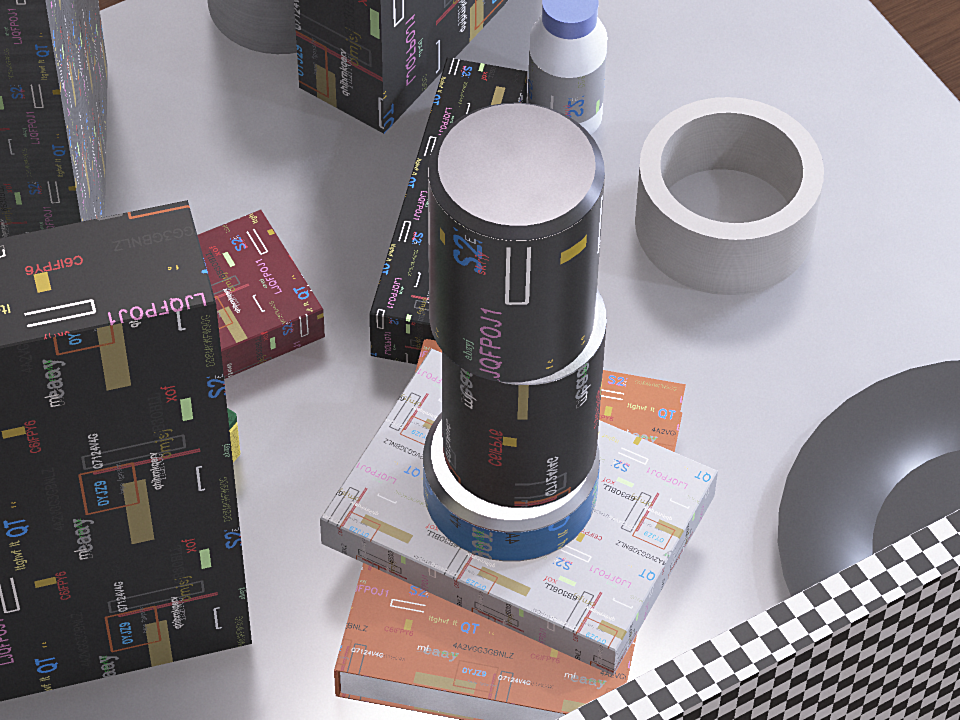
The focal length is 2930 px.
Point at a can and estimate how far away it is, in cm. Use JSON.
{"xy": [514, 240], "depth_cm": 120.4}
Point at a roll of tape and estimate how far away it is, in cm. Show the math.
Position in the image: (737, 148)
Endpoints: (720, 294), (738, 98)
Span in pixels = √((738 − 720)² + (294 − 98)²) = 197 px
Physical span ≈ 10.9 cm
Distance = focal length × physical span ÷ span in pixels = 2930 × 10.9 ÷ 197 = 162.1 cm
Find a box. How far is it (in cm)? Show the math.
Position in the image: (257, 294)
Endpoints: (225, 224), (278, 356)
Span in pixels = √((278 − 225)² + (356 − 224)²) = 142 px
Physical span ≈ 7.9 cm
Distance = focal length × physical span ÷ span in pixels = 2930 × 7.9 ÷ 142 = 163.0 cm
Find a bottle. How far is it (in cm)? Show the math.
Position in the image: (569, 60)
Endpoints: (529, 64), (605, 67)
Span in pixels = √((605 − 529)² + (67 − 64)²) = 76 px
Physical span ≈ 4.1 cm
Distance = focal length × physical span ÷ span in pixels = 2930 × 4.1 ÷ 76 = 158.1 cm
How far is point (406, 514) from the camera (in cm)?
142.2
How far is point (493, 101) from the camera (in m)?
1.59
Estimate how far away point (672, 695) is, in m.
1.04
